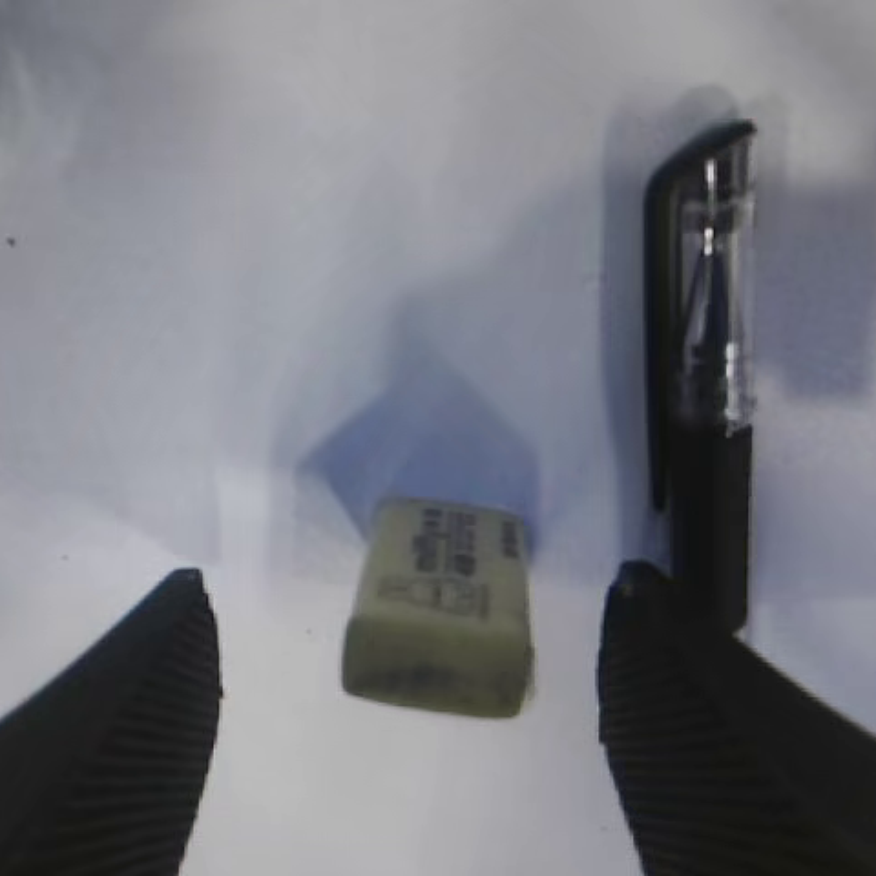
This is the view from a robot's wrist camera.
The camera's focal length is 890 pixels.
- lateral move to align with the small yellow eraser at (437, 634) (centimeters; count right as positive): 0.4
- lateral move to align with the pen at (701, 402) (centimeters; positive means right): 3.9
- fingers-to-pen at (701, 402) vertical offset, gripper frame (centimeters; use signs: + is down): -2.5
